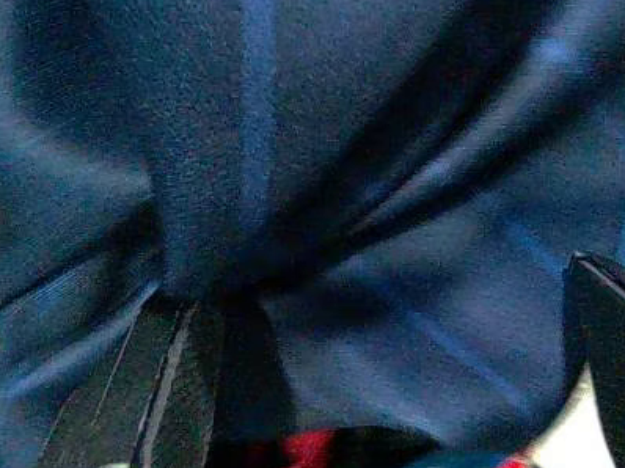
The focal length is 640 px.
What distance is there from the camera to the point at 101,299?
0.347 ft

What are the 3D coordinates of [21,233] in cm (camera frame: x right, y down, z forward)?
(-4.7, 0.0, 10.5)

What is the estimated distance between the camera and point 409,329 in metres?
0.125

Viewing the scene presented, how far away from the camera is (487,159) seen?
112 millimetres

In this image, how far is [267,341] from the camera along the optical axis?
117 mm

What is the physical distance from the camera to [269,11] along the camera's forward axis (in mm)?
72

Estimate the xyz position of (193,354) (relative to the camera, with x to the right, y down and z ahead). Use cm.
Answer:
(-1.6, 1.6, 8.6)

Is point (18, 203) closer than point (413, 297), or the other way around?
point (18, 203)

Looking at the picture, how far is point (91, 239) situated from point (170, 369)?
0.029 m

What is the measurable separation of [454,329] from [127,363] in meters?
0.066

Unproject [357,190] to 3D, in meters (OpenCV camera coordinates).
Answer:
(0.007, -0.007, 0.103)

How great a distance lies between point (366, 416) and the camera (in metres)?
0.127

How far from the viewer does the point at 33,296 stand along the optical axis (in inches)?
4.26

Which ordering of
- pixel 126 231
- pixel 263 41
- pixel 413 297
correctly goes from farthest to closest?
pixel 413 297 > pixel 126 231 > pixel 263 41

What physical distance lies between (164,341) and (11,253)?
0.130ft

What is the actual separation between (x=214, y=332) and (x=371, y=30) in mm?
45

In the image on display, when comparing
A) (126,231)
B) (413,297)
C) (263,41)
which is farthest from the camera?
(413,297)

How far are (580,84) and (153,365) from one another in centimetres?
8.4

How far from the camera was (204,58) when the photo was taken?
73 millimetres

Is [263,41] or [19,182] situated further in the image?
[19,182]

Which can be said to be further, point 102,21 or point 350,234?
point 350,234

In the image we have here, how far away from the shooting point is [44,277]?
0.106 m

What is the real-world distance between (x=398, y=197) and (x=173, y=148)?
4.5 centimetres
